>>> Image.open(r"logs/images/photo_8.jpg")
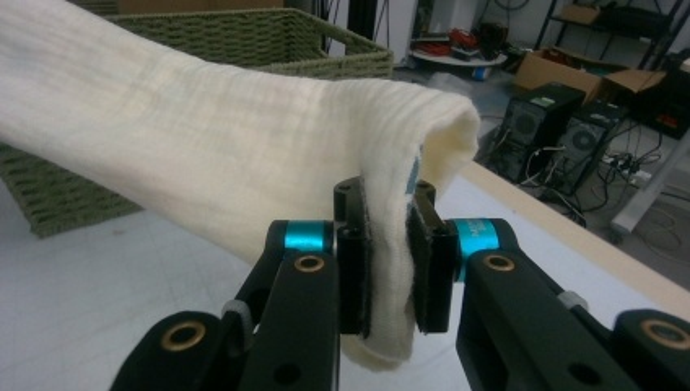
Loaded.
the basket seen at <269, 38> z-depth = 58 cm
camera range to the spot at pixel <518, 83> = 240 cm
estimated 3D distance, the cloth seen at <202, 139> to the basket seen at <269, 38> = 49 cm
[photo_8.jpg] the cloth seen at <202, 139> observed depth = 15 cm
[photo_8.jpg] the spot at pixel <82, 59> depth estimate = 18 cm
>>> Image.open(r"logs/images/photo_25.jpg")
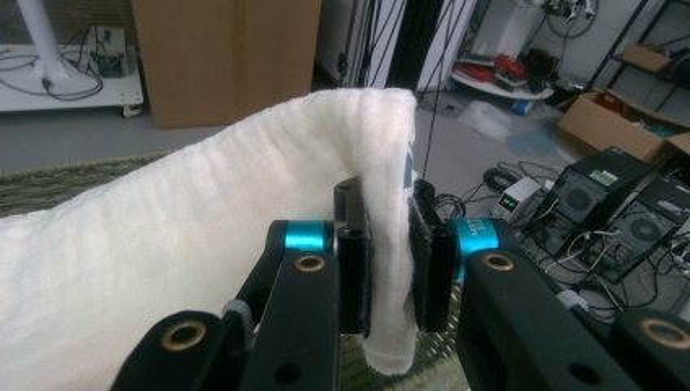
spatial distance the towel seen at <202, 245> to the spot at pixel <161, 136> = 169 cm
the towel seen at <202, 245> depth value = 16 cm
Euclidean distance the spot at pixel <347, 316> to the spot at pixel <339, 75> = 207 cm
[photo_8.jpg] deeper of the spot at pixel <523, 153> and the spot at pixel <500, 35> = the spot at pixel <500, 35>
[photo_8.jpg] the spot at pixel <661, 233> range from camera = 142 cm
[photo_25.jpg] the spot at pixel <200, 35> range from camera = 144 cm
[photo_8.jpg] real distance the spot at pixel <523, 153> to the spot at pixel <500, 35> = 187 cm
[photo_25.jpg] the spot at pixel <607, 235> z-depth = 125 cm
